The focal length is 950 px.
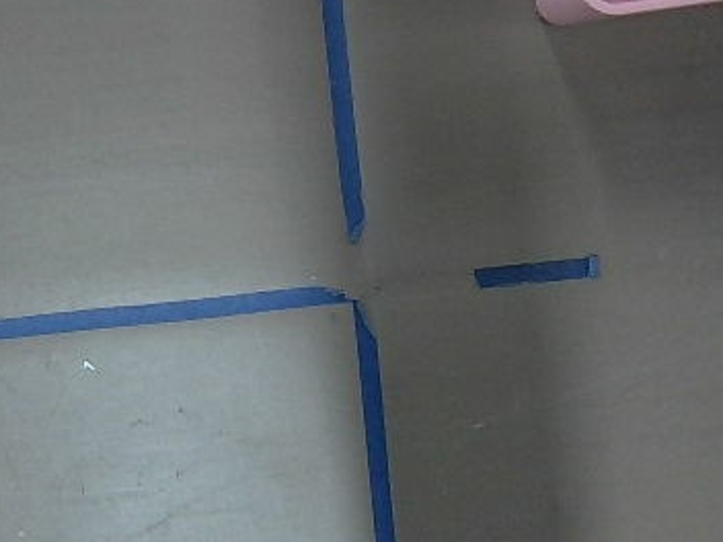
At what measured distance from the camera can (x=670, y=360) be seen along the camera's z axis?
481mm

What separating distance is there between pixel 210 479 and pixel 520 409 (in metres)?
0.160

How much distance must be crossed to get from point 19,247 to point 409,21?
0.219 metres

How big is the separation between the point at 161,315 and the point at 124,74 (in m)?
0.118

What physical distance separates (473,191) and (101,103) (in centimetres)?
18.5

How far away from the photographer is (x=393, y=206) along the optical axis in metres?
0.466

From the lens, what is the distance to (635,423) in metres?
0.485

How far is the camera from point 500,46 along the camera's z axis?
1.506 feet

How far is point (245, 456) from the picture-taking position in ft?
1.567

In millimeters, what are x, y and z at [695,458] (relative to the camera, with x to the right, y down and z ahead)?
(167, 94, 488)

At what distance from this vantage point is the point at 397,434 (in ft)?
1.574

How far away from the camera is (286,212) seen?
0.464 m

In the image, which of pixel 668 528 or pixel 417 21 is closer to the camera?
pixel 417 21

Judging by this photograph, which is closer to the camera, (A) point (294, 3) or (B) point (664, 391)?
(A) point (294, 3)

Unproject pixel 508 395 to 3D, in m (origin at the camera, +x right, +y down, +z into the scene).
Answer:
(0.073, 0.062, 0.480)

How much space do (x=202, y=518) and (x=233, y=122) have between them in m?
0.200

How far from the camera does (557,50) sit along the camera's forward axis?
46.1 centimetres

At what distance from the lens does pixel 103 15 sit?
0.448 metres

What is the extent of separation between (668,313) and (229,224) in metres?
0.220

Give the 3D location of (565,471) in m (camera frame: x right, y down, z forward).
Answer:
(0.102, 0.101, 0.486)
